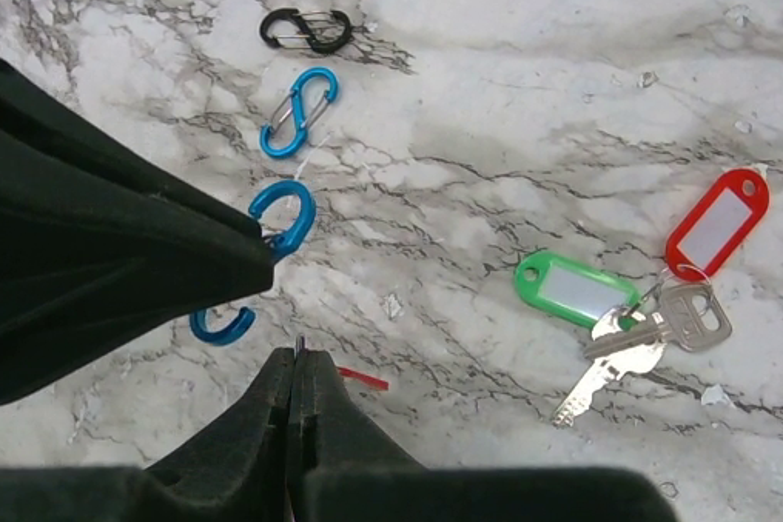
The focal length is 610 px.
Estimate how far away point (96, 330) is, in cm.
14.7
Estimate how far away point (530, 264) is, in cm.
24.2
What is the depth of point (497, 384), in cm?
23.7
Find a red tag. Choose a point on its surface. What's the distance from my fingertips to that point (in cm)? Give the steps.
Where the fingertips would meet: at (298, 359), depth ≈ 14.9 cm
Red tag: at (732, 205), depth ≈ 22.5 cm
Forward = object depth − fingertip depth = 22.5 − 14.9 = 7.6 cm
Right of the fingertips ≈ 15.9 cm
Down from the fingertips ≈ -4.8 cm
Total distance = √(forward² + right² + down²) = √(7.6² + 15.9² + (-4.8)²) = 18.3 cm
